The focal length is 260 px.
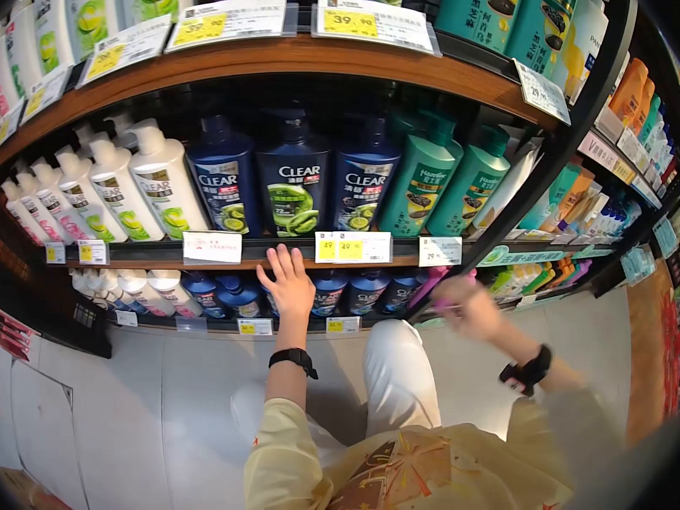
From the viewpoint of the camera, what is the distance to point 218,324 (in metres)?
0.661

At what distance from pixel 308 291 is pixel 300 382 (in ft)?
0.545

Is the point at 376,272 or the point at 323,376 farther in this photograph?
the point at 323,376

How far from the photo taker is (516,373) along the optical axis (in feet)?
0.974

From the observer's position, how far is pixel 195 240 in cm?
37.3

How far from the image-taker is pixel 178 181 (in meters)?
0.286

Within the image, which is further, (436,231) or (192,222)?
(436,231)

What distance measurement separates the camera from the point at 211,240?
1.242ft

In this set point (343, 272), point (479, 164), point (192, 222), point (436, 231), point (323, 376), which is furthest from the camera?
point (323, 376)

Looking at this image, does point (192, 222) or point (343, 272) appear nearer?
point (192, 222)

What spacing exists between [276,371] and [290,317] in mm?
106

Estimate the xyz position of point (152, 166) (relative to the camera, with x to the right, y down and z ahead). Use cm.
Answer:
(-22.9, -10.8, 24.6)

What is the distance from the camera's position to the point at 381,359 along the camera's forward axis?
0.503 m

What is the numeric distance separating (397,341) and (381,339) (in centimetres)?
3.3

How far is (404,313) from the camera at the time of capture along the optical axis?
2.497 ft

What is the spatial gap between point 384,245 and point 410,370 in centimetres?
26.5

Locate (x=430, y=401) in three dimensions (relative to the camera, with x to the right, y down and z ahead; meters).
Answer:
(0.192, 0.304, 0.457)

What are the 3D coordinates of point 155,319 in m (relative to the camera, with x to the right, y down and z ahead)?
(-0.553, 0.200, 0.627)

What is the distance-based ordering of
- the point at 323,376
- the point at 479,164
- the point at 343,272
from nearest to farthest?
the point at 479,164 < the point at 343,272 < the point at 323,376

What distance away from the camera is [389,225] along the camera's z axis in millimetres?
430

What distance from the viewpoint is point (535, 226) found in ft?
1.490

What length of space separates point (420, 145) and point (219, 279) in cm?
42.9

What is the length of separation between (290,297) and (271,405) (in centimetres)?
19.1
